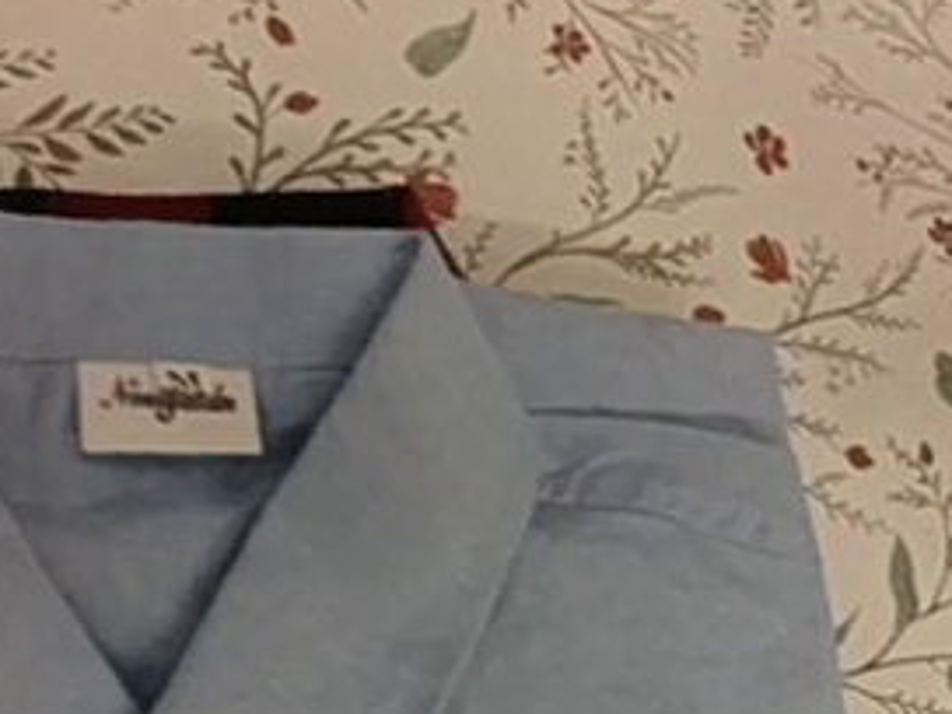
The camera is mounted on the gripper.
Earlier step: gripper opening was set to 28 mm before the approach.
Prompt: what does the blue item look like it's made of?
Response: woven fabric, maybe cotton

Prompt: distance from camera to the collar label near <169, 407>? Answer in a sentence.
Response: The camera is 20.7 centimetres from the collar label near <169, 407>.

Prompt: What is the real-world size of the collar label near <169, 407> at its longest? Tell me briefly.
Response: close to 3.3 centimetres

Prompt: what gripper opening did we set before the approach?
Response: The gripper opening was set to 28 mm.

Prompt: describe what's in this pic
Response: A folded blue collared garment with a pale tag inside the neck lies on a cream surface printed with leafy sprigs and small red flowers, with a strip of dark red and black showing behind the collar.

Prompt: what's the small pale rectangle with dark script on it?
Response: It's a label sewn inside the neck of the blue garment.

